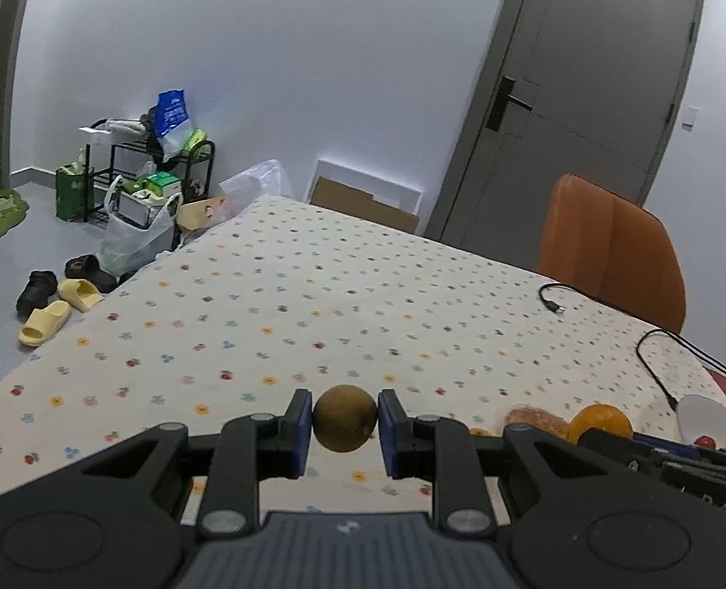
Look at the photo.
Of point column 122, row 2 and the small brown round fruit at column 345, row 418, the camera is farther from point column 122, row 2.
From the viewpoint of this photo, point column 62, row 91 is 6 ft away.
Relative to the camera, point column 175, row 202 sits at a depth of 5 ft.
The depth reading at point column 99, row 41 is 5 ft.
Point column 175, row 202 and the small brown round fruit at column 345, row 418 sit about 5 ft from each other.
